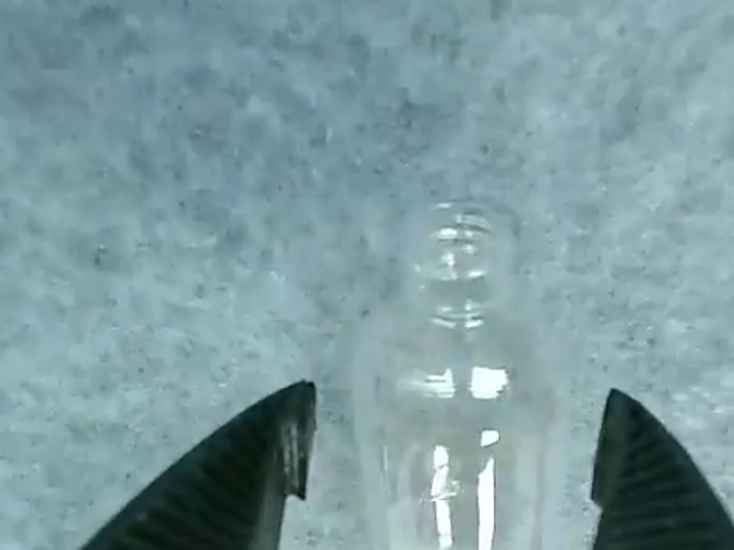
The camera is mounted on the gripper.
(1) Is it the case that point 610,36 lies farther from the camera than the uncapped bottle at pixel 460,307? (Y/N)
Solution: N.
(2) Between point 306,83 and the uncapped bottle at pixel 460,307, how far is it?
Solution: 2.2 inches.
(3) Which of point 145,201 and point 356,31 is at the greater distance from the camera?
Solution: Point 145,201.
(4) How far away does point 211,81 sit from the point where this was shot?
Solution: 5.2 inches.
(5) how about point 546,270, is it farther than 10 inches from the camera
(Y/N)
Solution: N.
